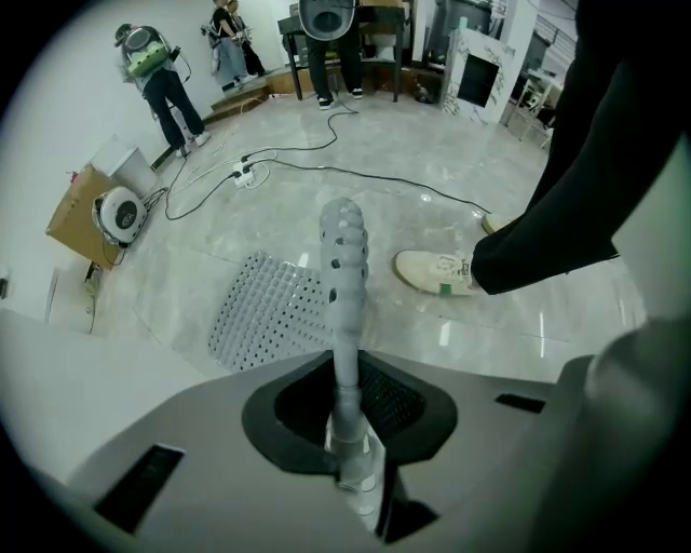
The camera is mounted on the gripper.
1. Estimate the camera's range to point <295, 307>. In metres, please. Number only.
0.429
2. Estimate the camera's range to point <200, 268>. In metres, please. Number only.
0.494
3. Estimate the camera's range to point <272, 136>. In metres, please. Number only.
0.816
